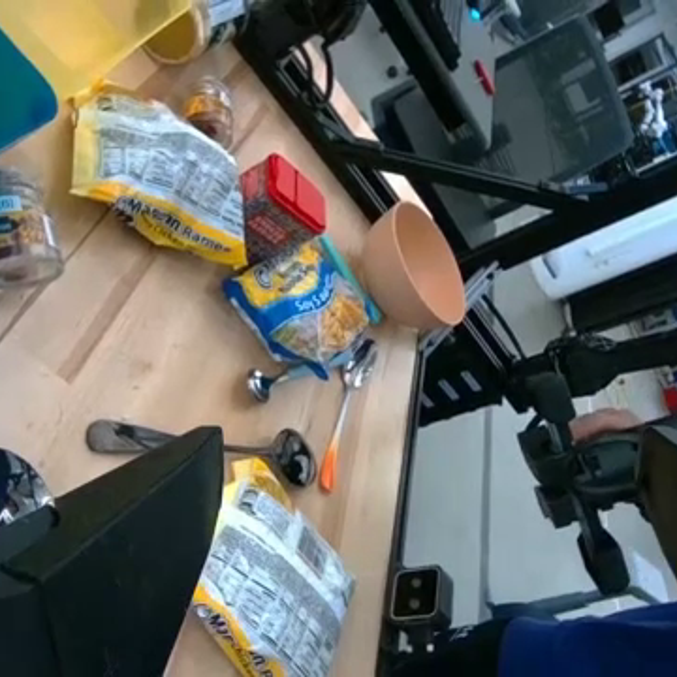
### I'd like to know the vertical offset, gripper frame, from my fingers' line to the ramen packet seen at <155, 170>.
2.7 centimeters up

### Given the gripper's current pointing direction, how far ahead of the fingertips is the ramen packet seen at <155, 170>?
32.1 centimeters

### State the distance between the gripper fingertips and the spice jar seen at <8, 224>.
29.6 centimeters

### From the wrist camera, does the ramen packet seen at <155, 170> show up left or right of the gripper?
Left

